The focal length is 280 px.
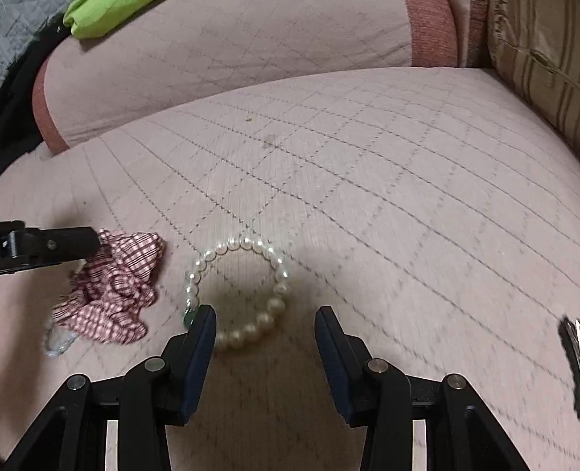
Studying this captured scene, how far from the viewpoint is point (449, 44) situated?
11.63 inches

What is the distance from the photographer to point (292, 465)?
0.093m

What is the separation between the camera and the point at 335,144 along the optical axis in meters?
0.211

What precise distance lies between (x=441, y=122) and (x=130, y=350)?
0.311 metres

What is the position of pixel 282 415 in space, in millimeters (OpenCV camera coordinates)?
(-2, 85, 110)

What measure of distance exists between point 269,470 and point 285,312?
84mm

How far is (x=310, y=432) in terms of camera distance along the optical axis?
102 millimetres

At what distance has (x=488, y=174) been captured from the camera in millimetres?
170

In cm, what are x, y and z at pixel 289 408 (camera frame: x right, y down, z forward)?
(0.1, 8.2, 11.1)

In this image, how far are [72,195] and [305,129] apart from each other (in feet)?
0.908

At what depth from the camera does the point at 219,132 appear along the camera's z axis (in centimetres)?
25.6

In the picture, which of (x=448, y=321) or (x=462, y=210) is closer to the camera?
(x=448, y=321)

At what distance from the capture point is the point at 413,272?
5.48 inches

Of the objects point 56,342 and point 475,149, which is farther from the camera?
point 475,149

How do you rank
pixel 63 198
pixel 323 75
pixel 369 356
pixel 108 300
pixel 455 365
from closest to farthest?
pixel 369 356 < pixel 455 365 < pixel 108 300 < pixel 63 198 < pixel 323 75

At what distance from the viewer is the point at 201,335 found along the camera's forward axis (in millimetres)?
88

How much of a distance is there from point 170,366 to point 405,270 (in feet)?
0.406

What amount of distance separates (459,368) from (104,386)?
149 mm

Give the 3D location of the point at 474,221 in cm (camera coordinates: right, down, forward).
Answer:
(12.1, -1.0, 15.0)

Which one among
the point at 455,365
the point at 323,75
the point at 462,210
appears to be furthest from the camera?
the point at 323,75

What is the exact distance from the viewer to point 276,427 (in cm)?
10.6

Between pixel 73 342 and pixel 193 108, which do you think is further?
pixel 193 108

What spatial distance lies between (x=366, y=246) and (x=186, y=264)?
0.114m
